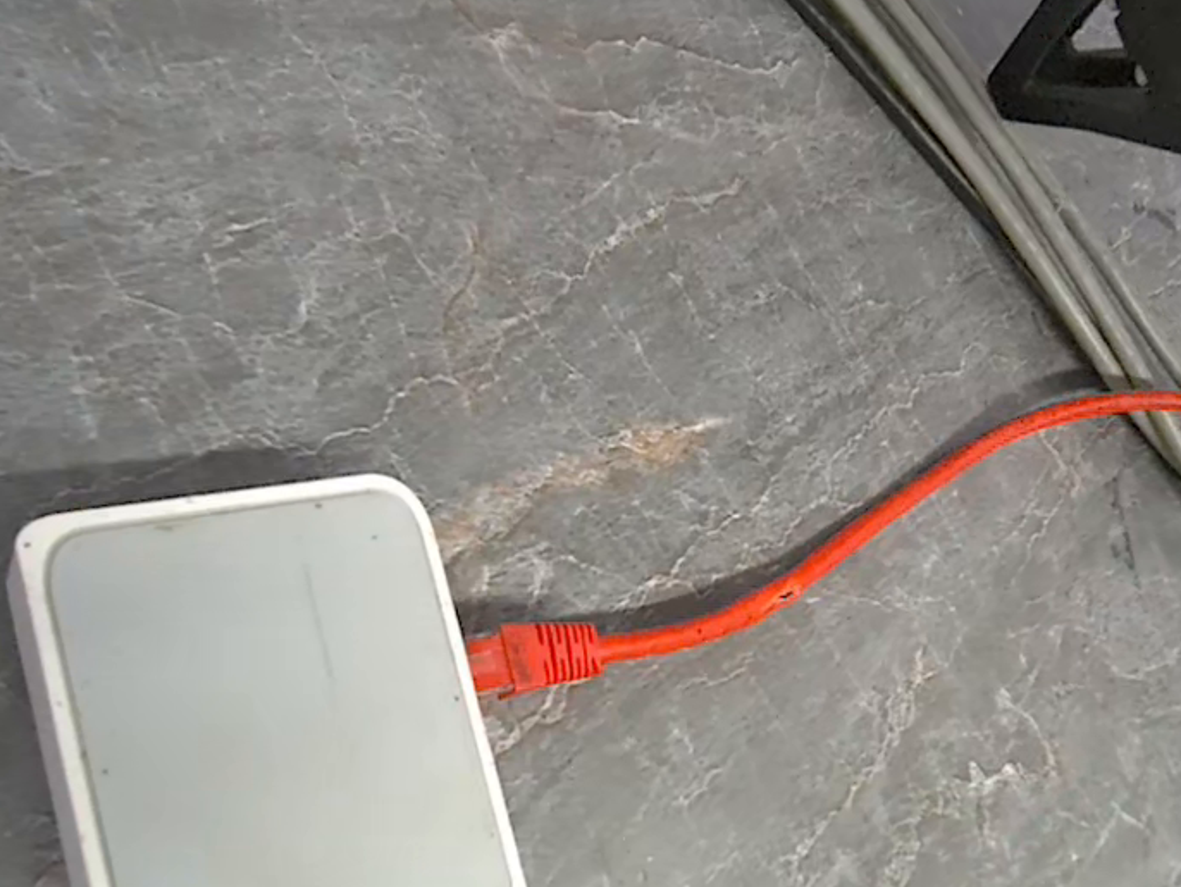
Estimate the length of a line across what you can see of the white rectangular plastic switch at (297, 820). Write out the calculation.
Physical size ≈ 7.1 cm
Edges: (72, 874), (494, 774)
Apparent size = sqrt((494 - 72)^2 + (874 - 774)^2) = 434 px
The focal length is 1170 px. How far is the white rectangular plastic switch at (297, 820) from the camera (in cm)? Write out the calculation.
Depth = focal length * physical size / apparent size = 1170 * 7.1 / 434 = 19.1 cm
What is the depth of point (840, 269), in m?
0.34
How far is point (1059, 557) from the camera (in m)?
0.36
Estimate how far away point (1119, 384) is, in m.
0.38
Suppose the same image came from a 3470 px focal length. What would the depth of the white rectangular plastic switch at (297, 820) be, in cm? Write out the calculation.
Depth = focal length * physical size / apparent size = 3470 * 7.1 / 434 = 56.8 cm
